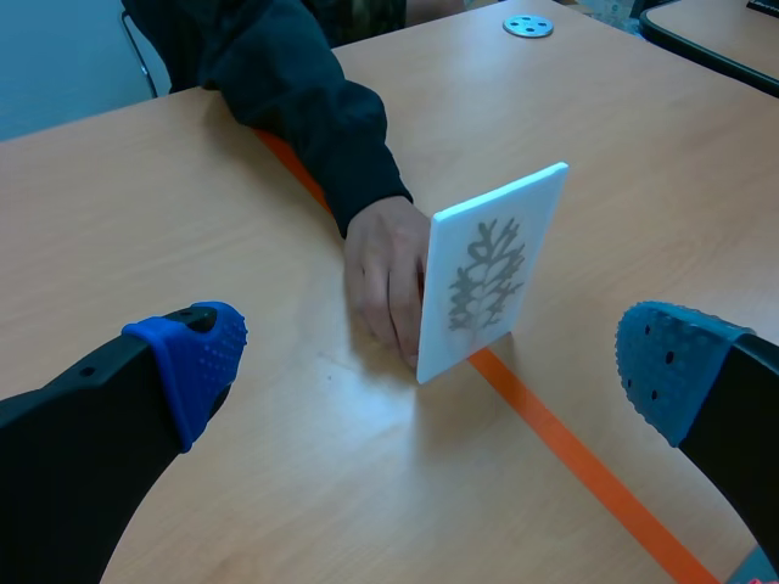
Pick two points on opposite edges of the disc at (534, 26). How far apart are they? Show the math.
Physical span ~ 7.8 cm
Edge pixels: (503, 26), (553, 26)
Span in pixels = 553 - 503 = 50 px
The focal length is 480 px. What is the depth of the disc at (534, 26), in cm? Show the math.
Depth = focal length * physical span / span in pixels = 480 * 7.8 / 50 = 74.9 cm
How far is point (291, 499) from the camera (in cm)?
28.6
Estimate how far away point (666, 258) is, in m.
0.428
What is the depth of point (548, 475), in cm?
29.9
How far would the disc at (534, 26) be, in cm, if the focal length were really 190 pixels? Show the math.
Depth = focal length * physical span / span in pixels = 190 * 7.8 / 50 = 29.6 cm
